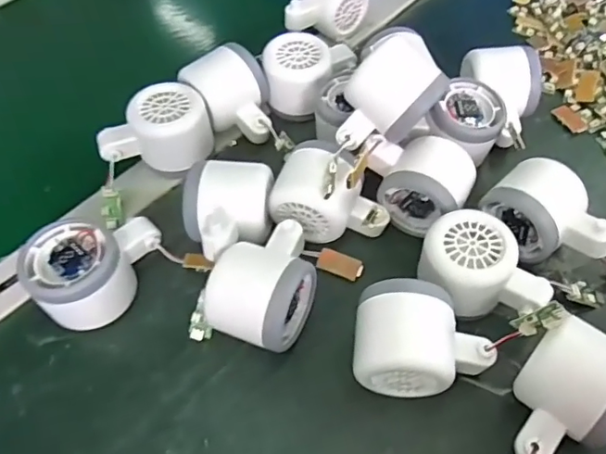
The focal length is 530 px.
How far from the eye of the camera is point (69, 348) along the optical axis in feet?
1.187

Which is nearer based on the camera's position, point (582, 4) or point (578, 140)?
point (578, 140)

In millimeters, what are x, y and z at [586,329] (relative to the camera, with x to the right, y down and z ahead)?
(161, 58, 294)

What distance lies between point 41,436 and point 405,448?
8.53 inches

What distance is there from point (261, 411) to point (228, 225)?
0.119 meters

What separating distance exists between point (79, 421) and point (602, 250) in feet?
1.130

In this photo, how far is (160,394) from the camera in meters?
0.342

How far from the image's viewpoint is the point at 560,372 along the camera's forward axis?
28.7 cm

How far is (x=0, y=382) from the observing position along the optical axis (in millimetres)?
353

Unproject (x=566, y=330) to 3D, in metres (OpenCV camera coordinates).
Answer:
(0.147, 0.057, 0.288)

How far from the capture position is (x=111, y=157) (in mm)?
416

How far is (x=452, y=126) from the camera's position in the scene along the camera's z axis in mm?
391

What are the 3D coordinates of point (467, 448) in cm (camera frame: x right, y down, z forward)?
(9.6, 13.0, 30.7)

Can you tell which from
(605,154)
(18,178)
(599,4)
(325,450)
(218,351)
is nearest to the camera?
(325,450)

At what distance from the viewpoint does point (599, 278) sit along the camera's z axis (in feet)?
1.199

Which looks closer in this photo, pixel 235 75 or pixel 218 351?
pixel 218 351

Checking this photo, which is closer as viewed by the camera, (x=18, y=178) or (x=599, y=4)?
(x=599, y=4)

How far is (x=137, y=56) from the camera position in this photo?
84.7cm

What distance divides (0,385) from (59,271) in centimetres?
8.4

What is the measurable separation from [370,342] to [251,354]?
0.283ft

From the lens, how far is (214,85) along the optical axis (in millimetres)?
433

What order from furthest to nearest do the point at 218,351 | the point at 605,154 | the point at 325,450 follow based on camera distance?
the point at 605,154 → the point at 218,351 → the point at 325,450

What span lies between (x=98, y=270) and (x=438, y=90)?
0.250m
